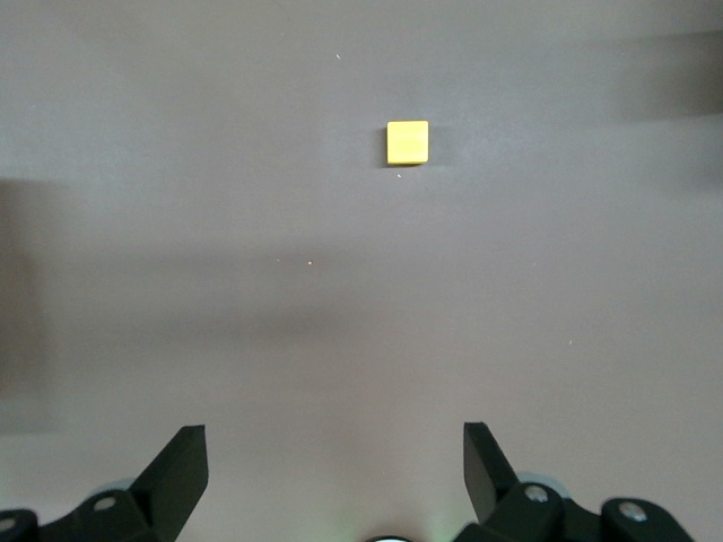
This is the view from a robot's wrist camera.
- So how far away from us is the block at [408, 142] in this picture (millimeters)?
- About 541 millimeters
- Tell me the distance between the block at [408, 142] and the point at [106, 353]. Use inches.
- About 21 inches
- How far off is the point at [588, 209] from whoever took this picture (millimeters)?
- About 588 millimeters
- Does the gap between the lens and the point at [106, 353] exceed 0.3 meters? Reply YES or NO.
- YES
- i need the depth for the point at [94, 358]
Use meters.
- About 0.66 meters
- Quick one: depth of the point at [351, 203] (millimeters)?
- About 599 millimeters
